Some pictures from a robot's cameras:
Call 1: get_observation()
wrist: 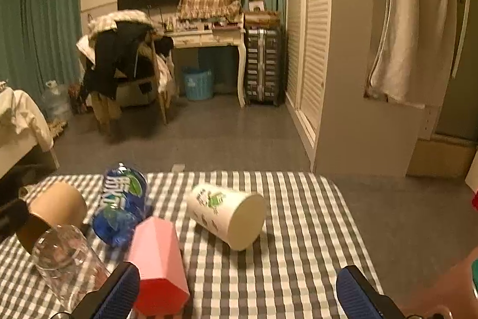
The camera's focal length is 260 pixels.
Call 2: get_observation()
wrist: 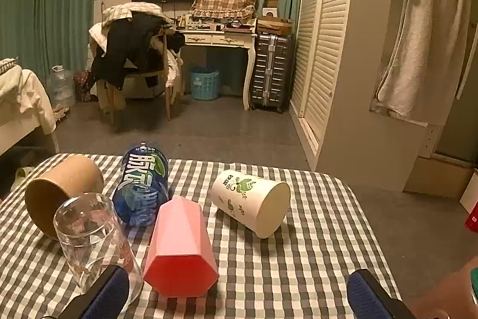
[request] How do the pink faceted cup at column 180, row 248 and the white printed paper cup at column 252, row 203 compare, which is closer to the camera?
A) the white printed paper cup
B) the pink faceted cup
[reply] B
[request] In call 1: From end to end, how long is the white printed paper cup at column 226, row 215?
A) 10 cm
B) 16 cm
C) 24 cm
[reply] A
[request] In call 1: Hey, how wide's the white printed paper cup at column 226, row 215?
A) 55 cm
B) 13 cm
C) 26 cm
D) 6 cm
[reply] D
